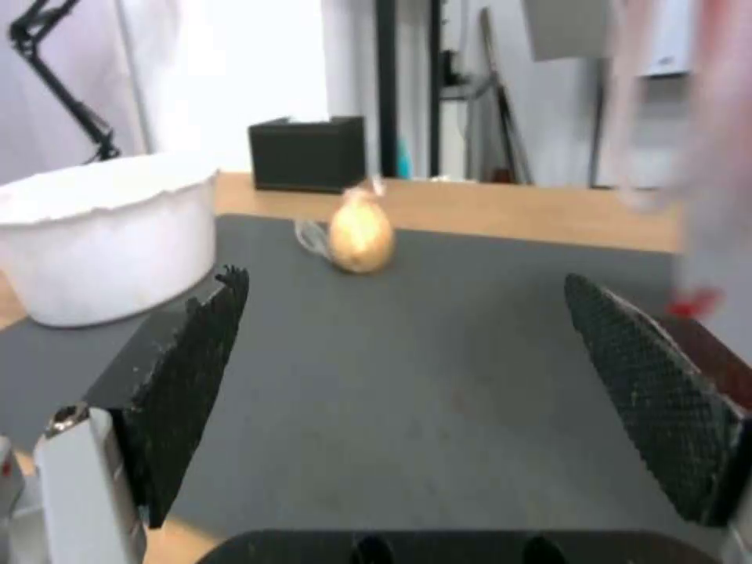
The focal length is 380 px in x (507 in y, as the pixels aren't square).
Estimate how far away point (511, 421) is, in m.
0.260
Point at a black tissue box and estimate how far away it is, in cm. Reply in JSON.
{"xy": [319, 155], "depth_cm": 70.5}
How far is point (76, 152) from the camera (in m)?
1.059
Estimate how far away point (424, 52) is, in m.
1.399
